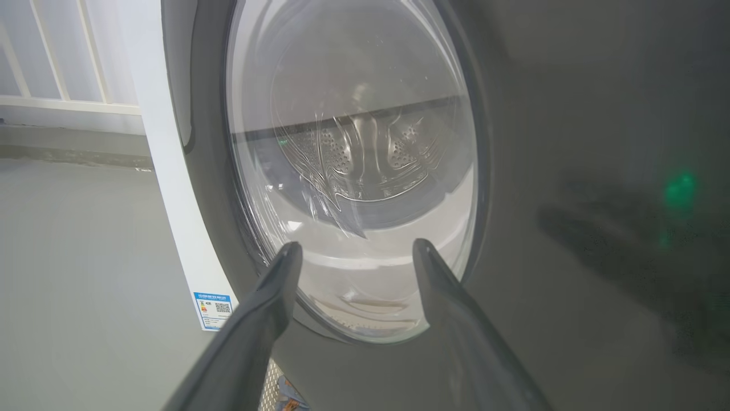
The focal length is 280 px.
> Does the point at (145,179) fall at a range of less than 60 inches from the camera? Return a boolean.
True
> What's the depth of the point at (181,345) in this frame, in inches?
Looks like 21.8 inches.
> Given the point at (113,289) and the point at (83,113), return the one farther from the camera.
The point at (83,113) is further.
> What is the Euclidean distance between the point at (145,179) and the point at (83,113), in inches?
About 17.5 inches, straight-line.
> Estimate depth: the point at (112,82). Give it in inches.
Approximately 41.3 inches.
